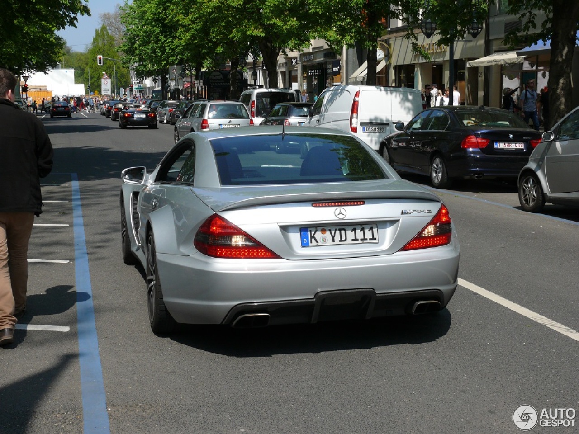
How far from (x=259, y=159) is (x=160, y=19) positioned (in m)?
59.1

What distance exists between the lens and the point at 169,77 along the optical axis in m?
71.8

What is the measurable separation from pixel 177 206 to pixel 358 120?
14.1 m

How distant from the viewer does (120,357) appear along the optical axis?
5.00 meters

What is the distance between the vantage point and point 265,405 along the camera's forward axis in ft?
13.6

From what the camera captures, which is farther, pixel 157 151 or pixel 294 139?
pixel 157 151

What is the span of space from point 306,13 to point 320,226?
29.7 m

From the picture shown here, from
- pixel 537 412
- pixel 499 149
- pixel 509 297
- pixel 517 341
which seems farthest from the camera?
pixel 499 149

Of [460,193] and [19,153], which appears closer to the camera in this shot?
[19,153]

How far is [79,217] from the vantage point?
11.1 meters

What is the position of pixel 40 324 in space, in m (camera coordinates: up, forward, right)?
(-0.77, 5.77, -1.78)

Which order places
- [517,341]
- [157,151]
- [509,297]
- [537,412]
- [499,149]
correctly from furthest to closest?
[157,151], [499,149], [509,297], [517,341], [537,412]

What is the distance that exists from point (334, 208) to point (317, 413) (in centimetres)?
126

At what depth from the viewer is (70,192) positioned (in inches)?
557

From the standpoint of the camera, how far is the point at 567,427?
385 cm

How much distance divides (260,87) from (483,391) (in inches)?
2015

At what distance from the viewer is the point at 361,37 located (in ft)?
86.5

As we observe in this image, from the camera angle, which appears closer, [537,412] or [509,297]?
[537,412]

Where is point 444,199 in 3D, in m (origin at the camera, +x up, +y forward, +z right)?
(0.29, 13.25, 2.54)

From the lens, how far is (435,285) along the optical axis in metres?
4.99

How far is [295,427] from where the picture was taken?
385 centimetres

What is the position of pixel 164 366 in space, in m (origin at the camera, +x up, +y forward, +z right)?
(-0.89, 4.80, -0.74)

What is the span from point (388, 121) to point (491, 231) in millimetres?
9508
